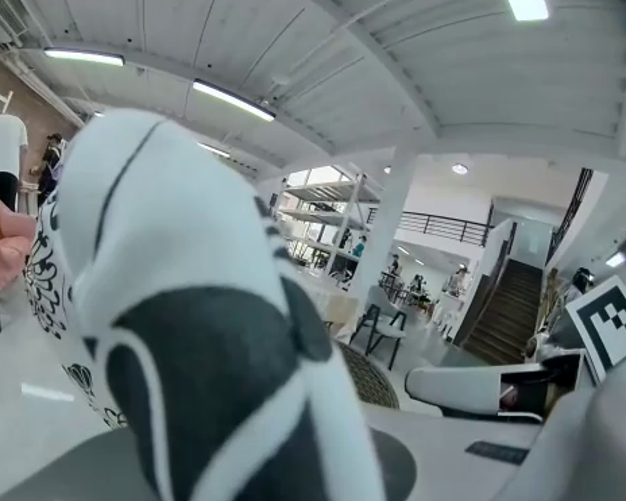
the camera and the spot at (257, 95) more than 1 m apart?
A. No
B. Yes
B
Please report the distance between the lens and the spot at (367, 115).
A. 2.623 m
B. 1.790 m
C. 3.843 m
A
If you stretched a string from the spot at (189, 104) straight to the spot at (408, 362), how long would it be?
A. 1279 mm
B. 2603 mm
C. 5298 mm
C
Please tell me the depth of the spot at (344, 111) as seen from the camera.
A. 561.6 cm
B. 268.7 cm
B
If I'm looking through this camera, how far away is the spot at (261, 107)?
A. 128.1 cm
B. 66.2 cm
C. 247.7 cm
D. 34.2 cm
C
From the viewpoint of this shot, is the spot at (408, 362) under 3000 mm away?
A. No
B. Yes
B
